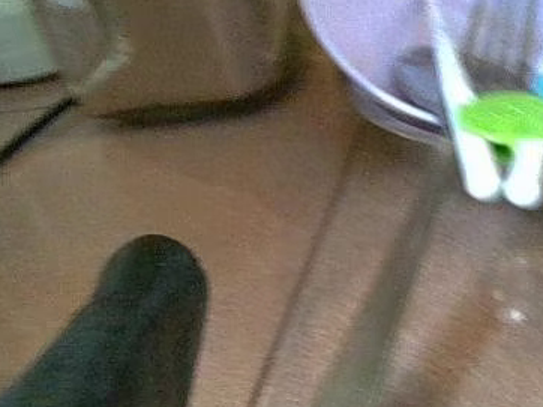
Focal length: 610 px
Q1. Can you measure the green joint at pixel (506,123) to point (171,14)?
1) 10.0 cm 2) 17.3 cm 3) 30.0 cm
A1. 2

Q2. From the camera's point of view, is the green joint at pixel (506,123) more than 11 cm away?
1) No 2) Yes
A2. 2

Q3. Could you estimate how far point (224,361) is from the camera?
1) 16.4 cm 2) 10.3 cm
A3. 1

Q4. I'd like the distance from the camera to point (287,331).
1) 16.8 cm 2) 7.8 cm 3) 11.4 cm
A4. 1

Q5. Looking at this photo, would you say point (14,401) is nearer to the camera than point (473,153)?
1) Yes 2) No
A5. 1

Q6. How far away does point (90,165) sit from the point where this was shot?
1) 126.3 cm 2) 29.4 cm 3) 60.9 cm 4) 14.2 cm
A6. 2

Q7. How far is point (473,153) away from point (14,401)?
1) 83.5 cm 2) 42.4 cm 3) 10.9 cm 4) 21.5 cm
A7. 3

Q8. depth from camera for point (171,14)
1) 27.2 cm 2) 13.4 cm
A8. 1

